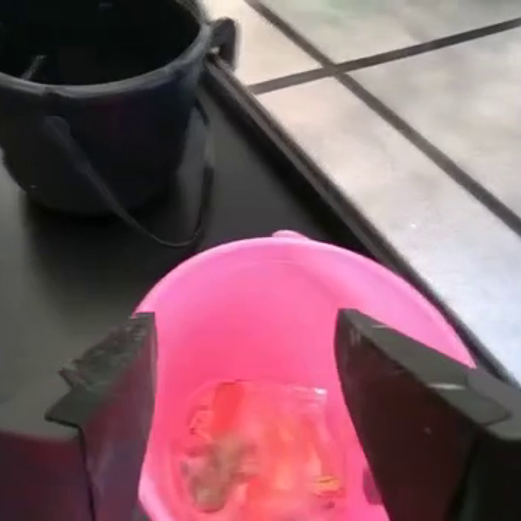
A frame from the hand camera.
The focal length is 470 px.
- the pink bucket at pixel (x=288, y=333) L/R of the jaws: right
- fingers to the pink bucket at pixel (x=288, y=333) forward along the approach axis: 13.6 cm
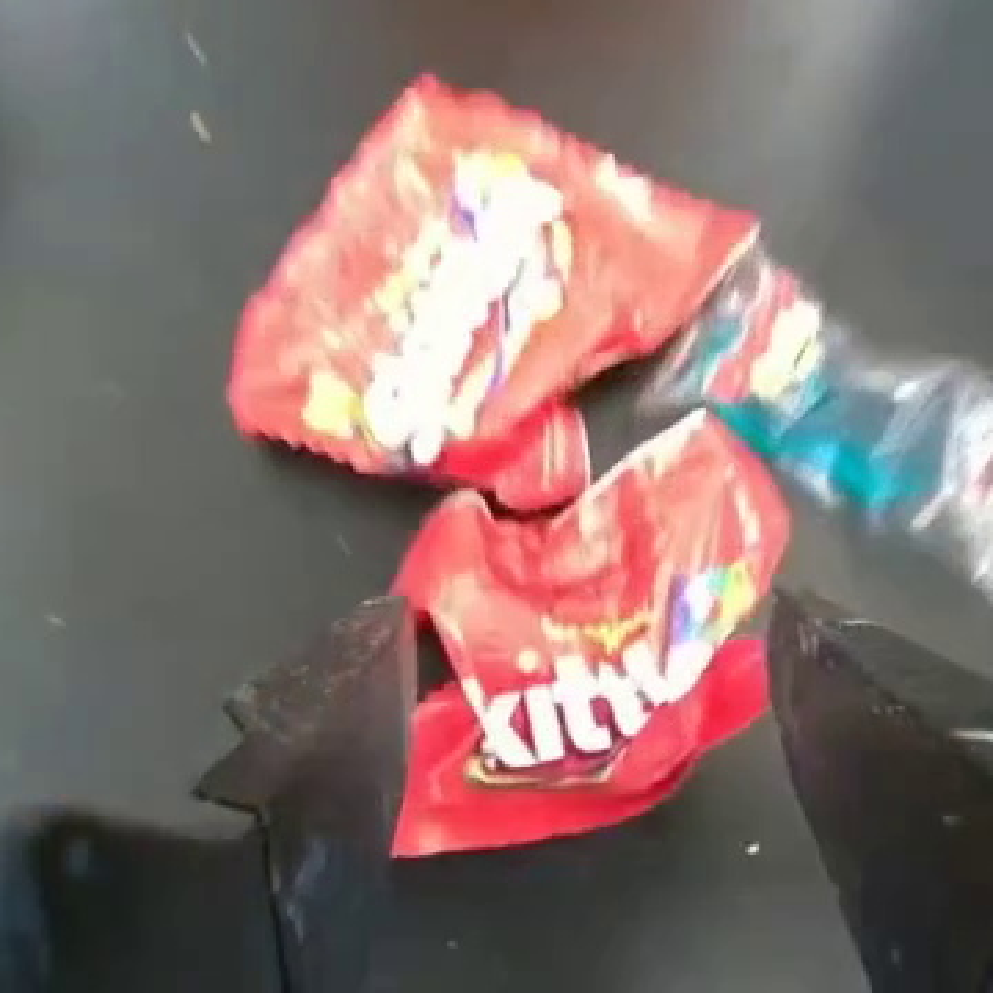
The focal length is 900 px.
- fingers to the red packet at pixel (x=577, y=677) forward along the approach axis: 1.8 cm
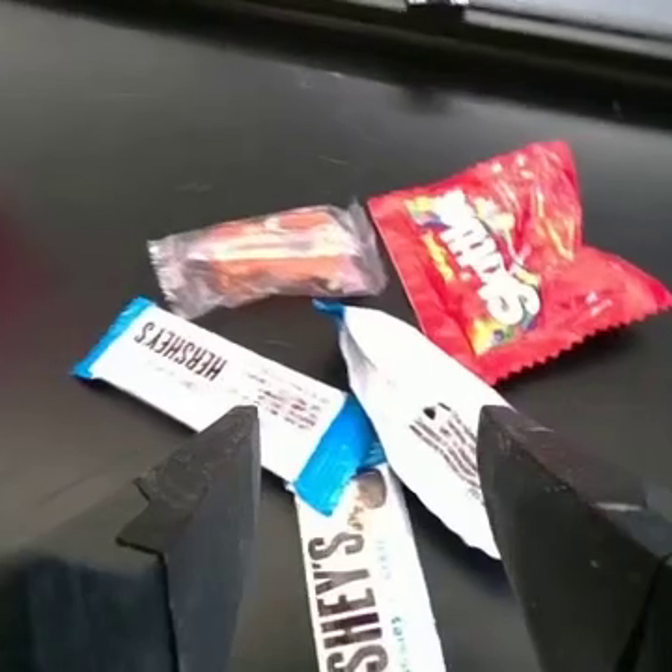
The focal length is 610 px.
- fingers to the red packets at pixel (x=514, y=252) forward along the approach axis: 9.5 cm
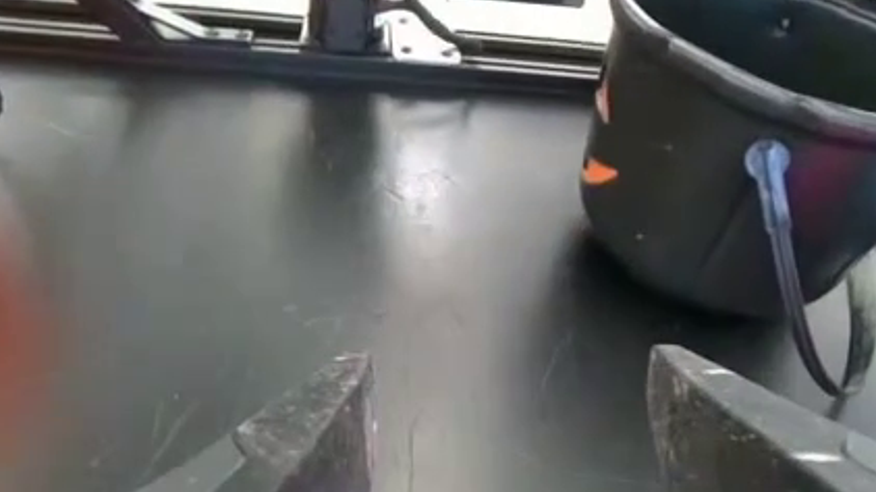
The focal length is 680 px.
- fingers to the black bucket at pixel (x=781, y=131) forward along the approach axis: 16.4 cm
